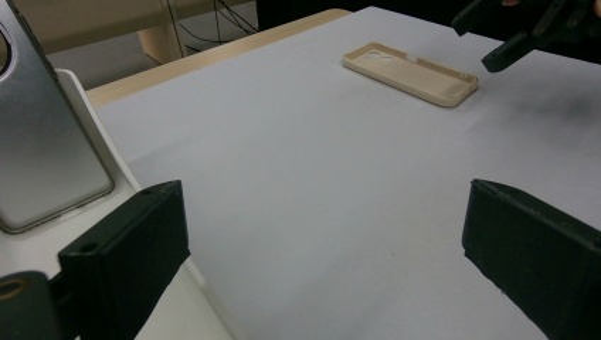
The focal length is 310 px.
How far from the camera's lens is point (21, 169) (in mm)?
224

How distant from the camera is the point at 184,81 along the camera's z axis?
408mm

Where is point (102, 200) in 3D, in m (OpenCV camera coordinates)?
(-0.166, 0.025, 0.256)

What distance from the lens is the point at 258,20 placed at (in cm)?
155.7

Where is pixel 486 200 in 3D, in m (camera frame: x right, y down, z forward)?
(0.050, 0.008, 0.082)

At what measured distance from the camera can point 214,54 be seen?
20.41 inches

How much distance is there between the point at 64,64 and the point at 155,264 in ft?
8.347

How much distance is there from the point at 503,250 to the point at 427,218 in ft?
0.570

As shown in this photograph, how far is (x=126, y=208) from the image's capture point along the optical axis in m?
0.075

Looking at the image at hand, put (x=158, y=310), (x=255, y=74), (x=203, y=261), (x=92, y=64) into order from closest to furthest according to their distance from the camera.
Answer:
1. (x=158, y=310)
2. (x=203, y=261)
3. (x=255, y=74)
4. (x=92, y=64)

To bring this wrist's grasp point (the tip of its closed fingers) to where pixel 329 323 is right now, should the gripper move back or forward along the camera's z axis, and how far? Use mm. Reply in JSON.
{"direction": "forward", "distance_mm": 73}

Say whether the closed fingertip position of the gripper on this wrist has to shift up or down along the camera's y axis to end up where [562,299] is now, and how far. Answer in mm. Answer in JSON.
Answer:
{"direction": "down", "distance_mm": 19}

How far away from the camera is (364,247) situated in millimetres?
225

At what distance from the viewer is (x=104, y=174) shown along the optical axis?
0.257 meters

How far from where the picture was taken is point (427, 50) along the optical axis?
471 millimetres

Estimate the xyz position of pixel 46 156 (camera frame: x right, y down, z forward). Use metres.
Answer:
(-0.192, -0.011, 0.231)

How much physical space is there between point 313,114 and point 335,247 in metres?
0.175

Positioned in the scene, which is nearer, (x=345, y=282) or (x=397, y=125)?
(x=345, y=282)

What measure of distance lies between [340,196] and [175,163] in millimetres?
158

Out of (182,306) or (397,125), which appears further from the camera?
(397,125)

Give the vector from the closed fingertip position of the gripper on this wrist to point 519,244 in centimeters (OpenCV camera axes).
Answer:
(4.3, 1.0, -4.1)

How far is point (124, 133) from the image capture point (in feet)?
1.069

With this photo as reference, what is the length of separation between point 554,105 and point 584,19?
0.414 ft

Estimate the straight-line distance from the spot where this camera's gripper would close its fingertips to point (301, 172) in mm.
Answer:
169

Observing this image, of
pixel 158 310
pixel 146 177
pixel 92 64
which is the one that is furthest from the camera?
pixel 92 64

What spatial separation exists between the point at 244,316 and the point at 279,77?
12.30 inches
